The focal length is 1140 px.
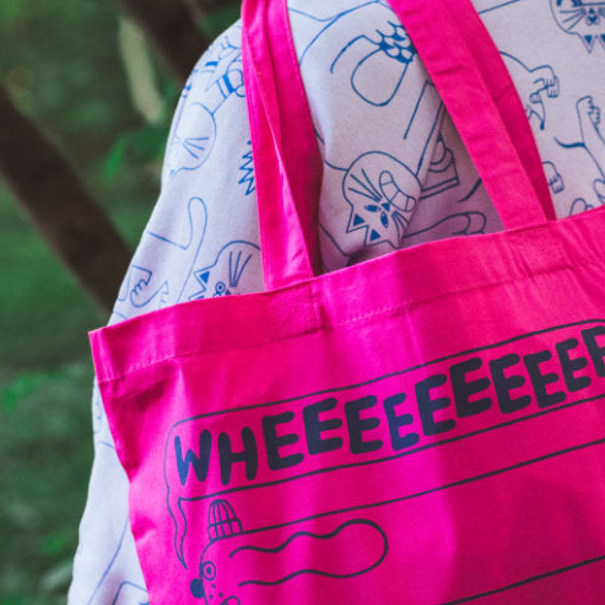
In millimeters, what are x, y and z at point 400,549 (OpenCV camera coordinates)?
(69, 174, 801)

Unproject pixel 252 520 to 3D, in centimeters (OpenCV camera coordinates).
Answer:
(-4, 16, 83)

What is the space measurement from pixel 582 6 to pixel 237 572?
1.77ft

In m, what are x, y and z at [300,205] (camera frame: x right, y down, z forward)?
(0.00, -0.07, 0.86)

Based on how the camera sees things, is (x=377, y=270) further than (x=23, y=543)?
No

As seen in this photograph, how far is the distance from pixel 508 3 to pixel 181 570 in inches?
20.4

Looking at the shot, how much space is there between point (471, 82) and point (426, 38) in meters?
0.05

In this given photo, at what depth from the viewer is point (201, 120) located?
0.92 meters

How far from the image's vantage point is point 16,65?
17.9 metres

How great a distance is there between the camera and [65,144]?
20.4 m

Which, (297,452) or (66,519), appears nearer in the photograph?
(297,452)

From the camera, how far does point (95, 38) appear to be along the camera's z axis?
17.4m

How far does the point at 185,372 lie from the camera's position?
845 millimetres

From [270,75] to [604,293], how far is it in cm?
30

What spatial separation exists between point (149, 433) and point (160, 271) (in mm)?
140

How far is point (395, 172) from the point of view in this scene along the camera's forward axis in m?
0.88

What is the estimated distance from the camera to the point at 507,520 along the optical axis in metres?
0.79

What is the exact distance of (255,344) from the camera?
84 cm

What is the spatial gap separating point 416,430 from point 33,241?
17.2 meters

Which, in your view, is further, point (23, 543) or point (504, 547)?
point (23, 543)

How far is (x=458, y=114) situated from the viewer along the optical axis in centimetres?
87
